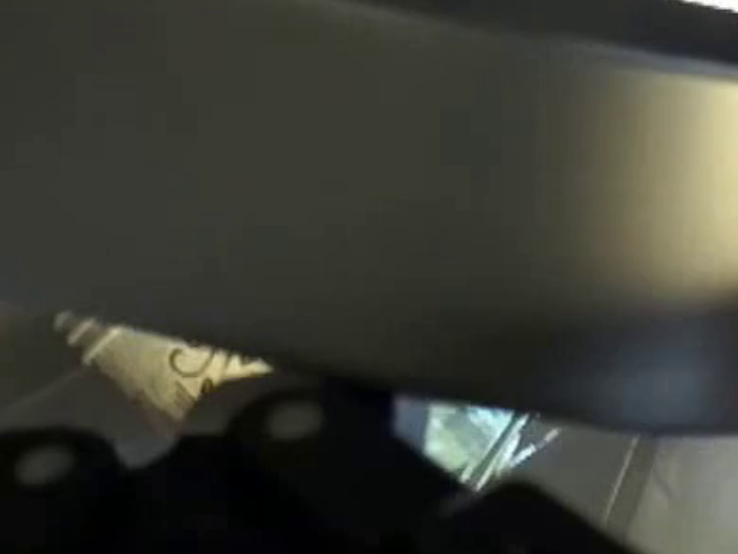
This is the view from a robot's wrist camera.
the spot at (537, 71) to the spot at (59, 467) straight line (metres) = 0.049
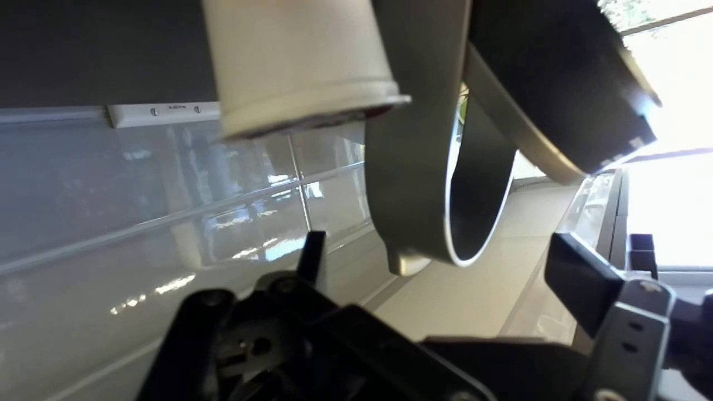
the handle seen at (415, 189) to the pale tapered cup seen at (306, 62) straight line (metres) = 0.072
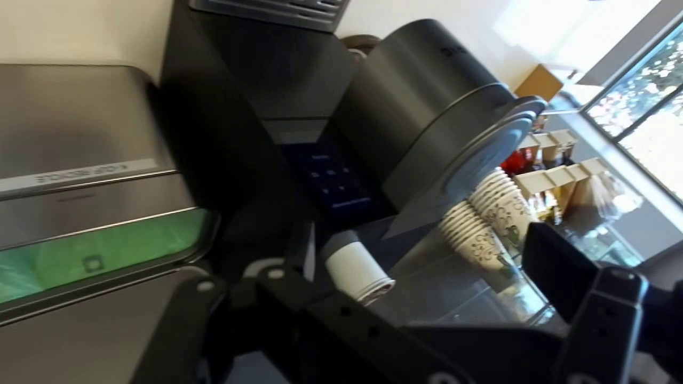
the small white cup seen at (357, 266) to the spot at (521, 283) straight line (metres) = 0.748
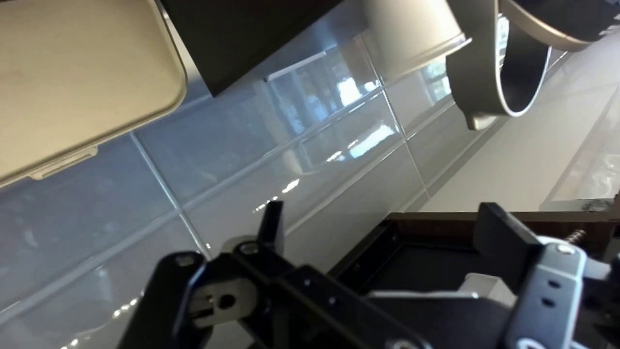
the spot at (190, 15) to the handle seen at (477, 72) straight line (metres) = 0.206
